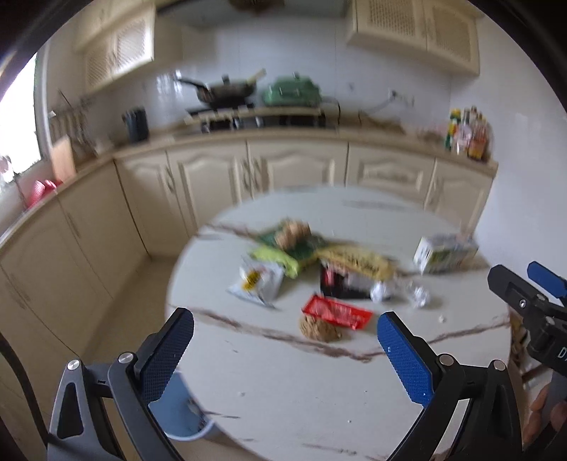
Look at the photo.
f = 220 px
depth of the dark green packet at (x=302, y=252): 31.8 centimeters.
more remote of the yellow-green packet at (x=275, y=259) and the crumpled brown wad at (x=319, y=330): The yellow-green packet.
distance camera to the white crinkled snack bag at (x=257, y=284): 28.1 centimeters.
estimated depth of the flat red wrapper at (x=337, y=312): 24.2 centimeters.
the flat red wrapper at (x=337, y=312) to the crumpled brown wad at (x=319, y=330) straight line: 3.1 centimeters.
distance from the point at (x=275, y=76) to the white crinkled snack bag at (x=257, y=284): 135.1 centimeters.
Euclidean distance the dark green packet at (x=302, y=252) to the round white marble-patterned bench at (x=284, y=390): 19.2 centimeters.
